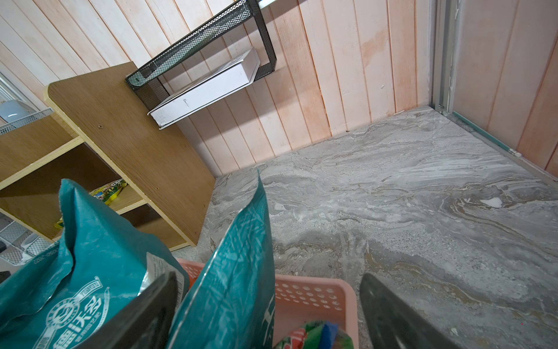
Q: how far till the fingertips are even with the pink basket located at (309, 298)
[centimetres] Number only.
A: 10.5
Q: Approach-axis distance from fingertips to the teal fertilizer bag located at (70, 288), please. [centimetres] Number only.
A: 6.0
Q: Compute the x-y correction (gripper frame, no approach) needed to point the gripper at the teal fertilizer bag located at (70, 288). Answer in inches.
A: left 7.7, then down 3.7
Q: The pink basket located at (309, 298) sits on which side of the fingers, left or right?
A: right
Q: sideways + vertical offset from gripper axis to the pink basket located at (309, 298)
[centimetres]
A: right 5.5, then down 17.7
